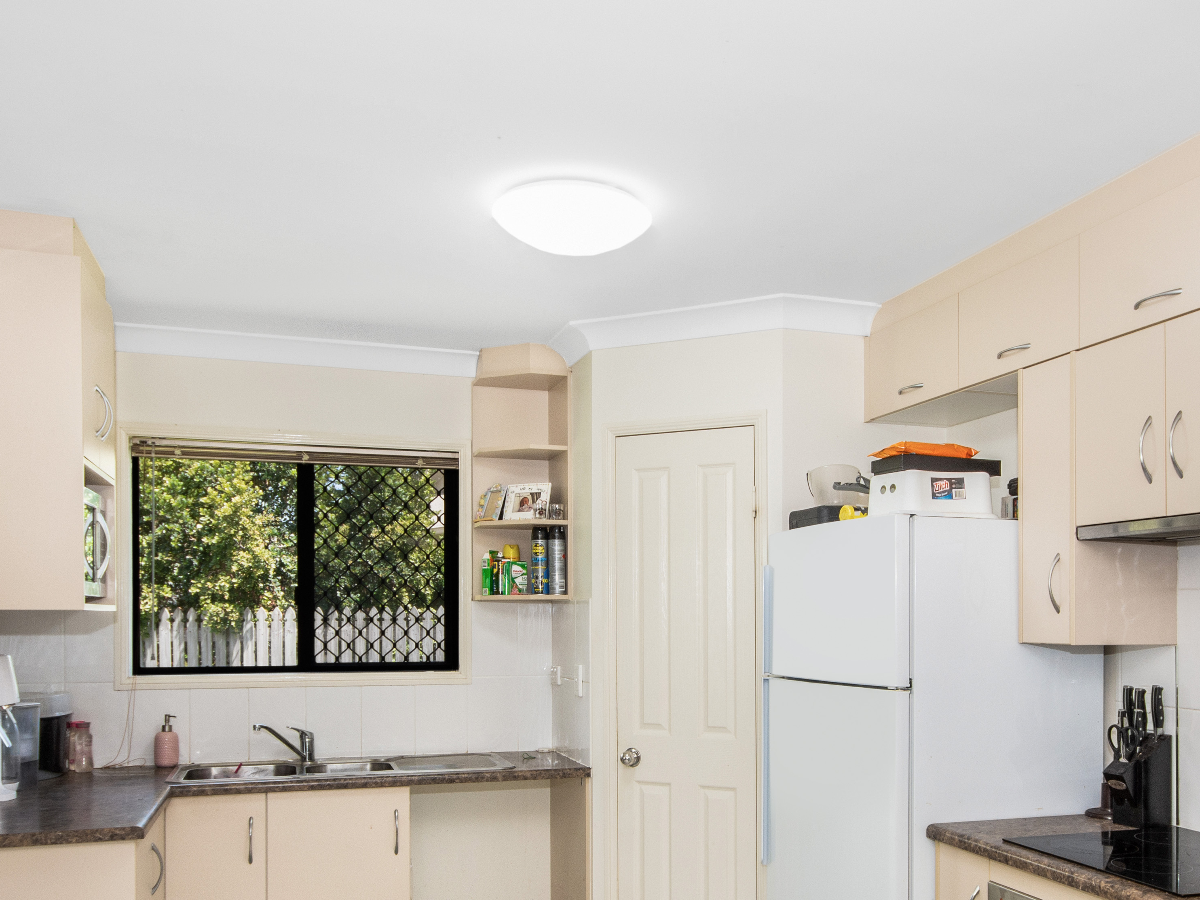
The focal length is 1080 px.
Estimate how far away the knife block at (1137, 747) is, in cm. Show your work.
Edge pixels: (1136, 687), (1136, 826)
Physical span ≈ 36.4 cm
Span in pixels = 826 - 687 = 139 px
Distance from the camera = focal length * physical span / span in pixels = 1080 * 36.4 / 139 = 282.8 cm
